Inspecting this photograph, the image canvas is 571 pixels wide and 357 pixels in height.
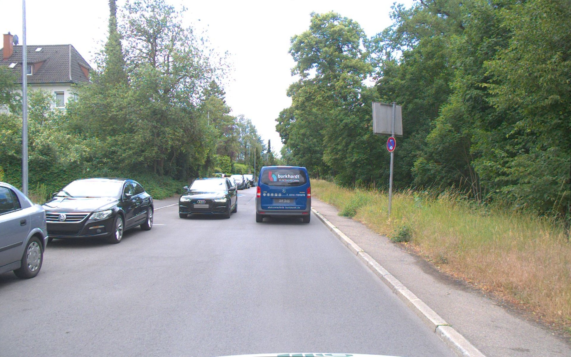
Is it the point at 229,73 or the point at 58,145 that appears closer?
the point at 58,145

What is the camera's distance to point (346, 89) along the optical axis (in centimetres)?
3686

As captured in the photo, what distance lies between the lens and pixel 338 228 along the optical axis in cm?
1410

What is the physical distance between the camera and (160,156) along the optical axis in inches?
1242

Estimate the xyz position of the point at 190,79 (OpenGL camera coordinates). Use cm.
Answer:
(-662, 608, -3187)

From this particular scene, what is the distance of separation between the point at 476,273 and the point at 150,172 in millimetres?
27540

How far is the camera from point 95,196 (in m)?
12.5

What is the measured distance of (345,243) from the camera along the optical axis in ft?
37.3

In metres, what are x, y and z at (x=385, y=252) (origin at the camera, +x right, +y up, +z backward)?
(1.90, -1.46, -9.56)

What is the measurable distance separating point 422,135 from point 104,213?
27.9 meters

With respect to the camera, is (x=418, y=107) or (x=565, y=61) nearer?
(x=565, y=61)

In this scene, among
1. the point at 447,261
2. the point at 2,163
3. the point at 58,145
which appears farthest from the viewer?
the point at 58,145

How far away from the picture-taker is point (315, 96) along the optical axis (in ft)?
126

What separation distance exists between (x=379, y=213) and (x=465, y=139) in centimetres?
1863

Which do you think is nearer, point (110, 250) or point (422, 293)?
point (422, 293)

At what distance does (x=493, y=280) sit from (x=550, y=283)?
119 cm

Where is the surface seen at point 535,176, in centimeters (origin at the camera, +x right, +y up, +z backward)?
(482, -1, -945)

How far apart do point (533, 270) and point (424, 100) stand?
115 ft

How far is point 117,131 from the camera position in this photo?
31028 millimetres

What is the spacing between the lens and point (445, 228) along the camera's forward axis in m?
9.58

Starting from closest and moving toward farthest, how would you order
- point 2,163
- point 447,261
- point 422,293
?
point 422,293 < point 447,261 < point 2,163

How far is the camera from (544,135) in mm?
9239

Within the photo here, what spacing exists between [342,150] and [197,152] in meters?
12.3
